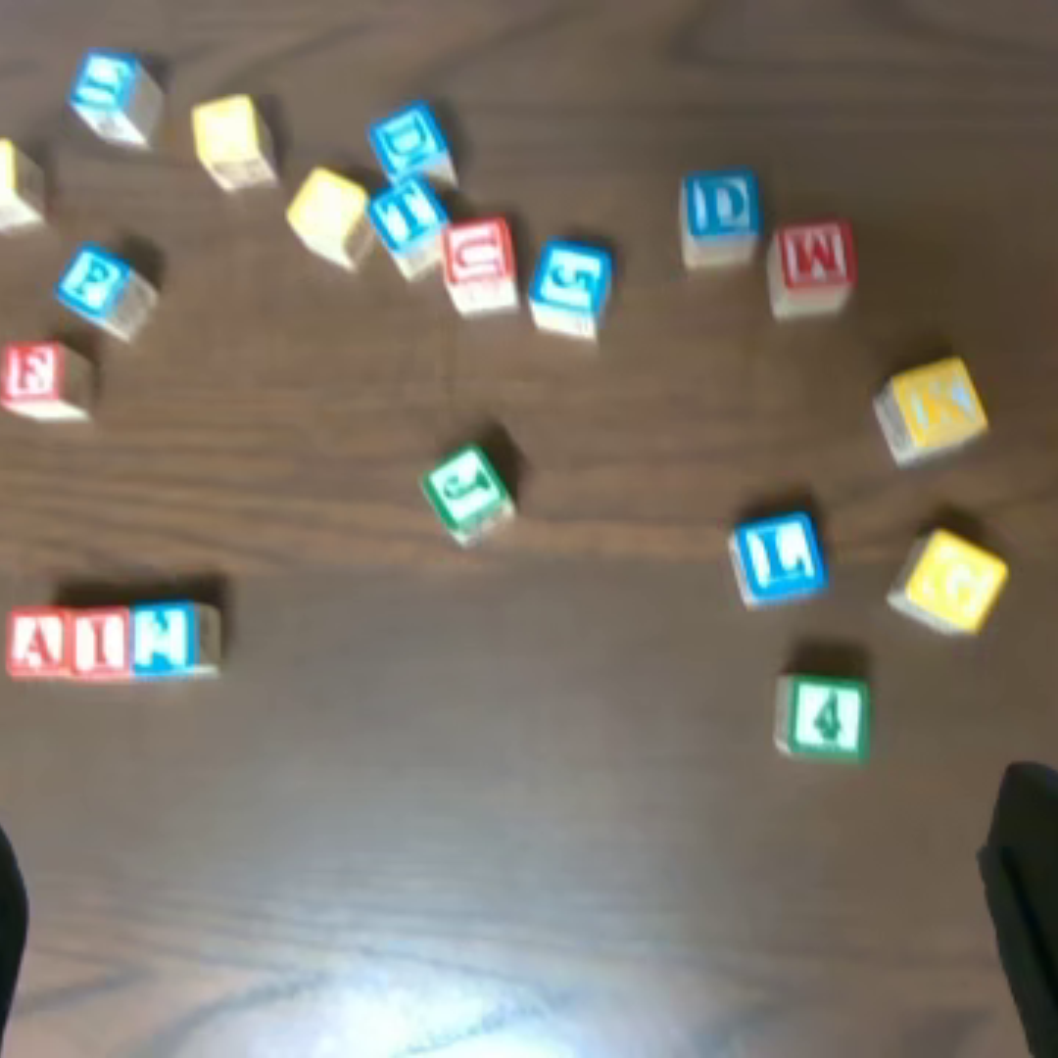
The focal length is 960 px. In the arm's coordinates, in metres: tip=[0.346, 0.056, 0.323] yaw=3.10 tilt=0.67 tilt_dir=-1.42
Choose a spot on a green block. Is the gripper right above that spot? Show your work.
Green block: pixel (824, 706)
Where the gripper would land: (589, 775)
Gap right in the picture ≈ 0.094 m
Gap up in the picture ≈ 0.029 m
Picture right, in the arm's axes = (cos(yaw), sin(yaw)) = (cos(3.10), sin(3.10)) = (-0.999, 0.042)
Picture up, in the arm's axes = (-sin(yaw), cos(yaw)) = (-0.042, -0.999)
Move = gap right × picture right + gap up × picture up = 0.094 × (-0.999, 0.042) + 0.029 × (-0.042, -0.999) = (-0.095, -0.025) m
Target = tip + move = (0.346, 0.056) + (-0.095, -0.025) = (0.251, 0.031) m
Distance to move = √((-0.095)² + (-0.025)²) = 0.098 m
Lined up (within 0.02 m)? 0.098 ≥ 0.02, so no
